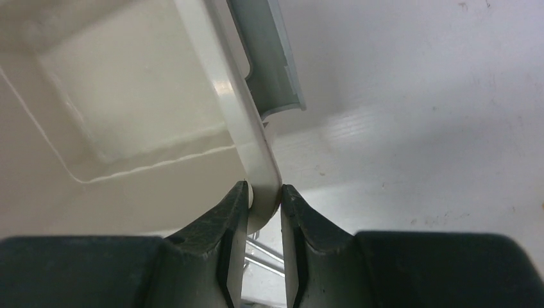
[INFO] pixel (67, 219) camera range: 11.1 inches
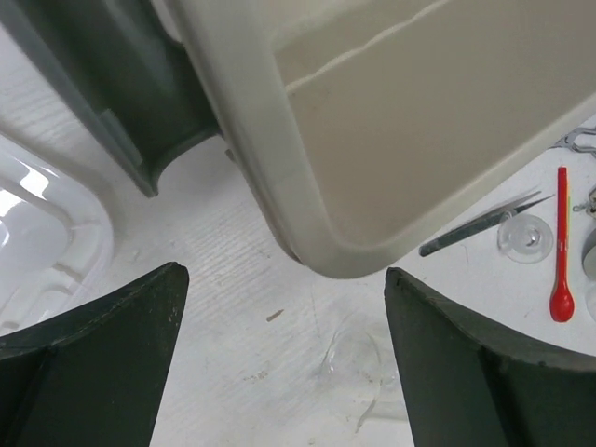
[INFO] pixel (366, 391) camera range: 11.9 inches
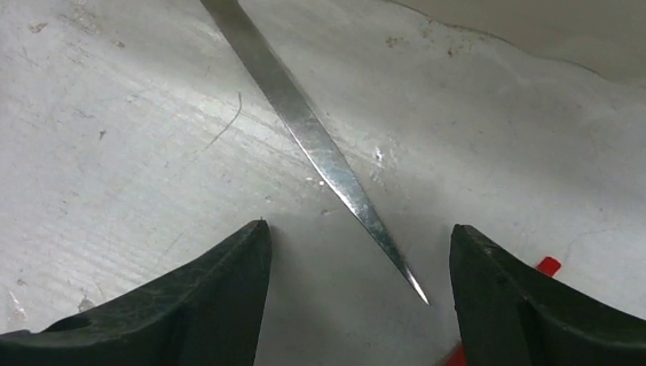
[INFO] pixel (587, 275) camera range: 6.0 inches
